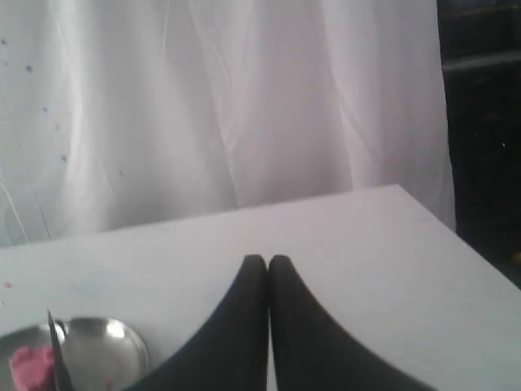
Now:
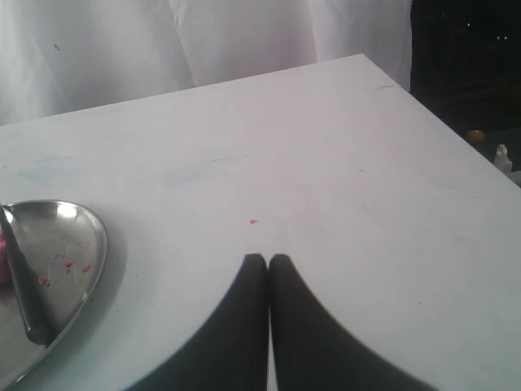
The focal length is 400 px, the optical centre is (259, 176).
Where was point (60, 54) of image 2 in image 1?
[123, 177]
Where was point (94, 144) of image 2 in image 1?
[144, 261]
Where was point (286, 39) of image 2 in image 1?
[324, 169]
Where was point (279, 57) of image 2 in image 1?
[318, 184]
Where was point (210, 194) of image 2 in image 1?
hidden
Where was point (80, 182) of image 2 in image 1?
[127, 300]
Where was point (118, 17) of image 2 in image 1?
[177, 148]
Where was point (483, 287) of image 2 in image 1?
out of view
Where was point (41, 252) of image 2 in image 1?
[86, 371]
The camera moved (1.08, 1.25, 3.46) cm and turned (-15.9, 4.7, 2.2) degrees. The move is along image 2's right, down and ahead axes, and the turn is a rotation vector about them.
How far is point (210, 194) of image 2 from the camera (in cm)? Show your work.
Match in image 1: hidden, so can't triangulate
Depth by eye ≈ 45.8 cm
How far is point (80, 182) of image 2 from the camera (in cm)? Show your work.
Match in image 1: (127, 300)
Lens distortion: small
With the camera's turn undone = (127, 300) rotated by (15.9, -4.7, -2.2) degrees = (99, 193)
Parallax in x = 99 − 80 = 19 px
Pixels from centre = 99 − 259 = -160 px
Depth = (focal length × move right − pixels from centre × move ahead) ÷ parallax = (400 × 1.08 − (-160) × 3.46) ÷ 19 = (432 − (-553.6)) ÷ 19 = 985.6 ÷ 19 = 51.9 cm
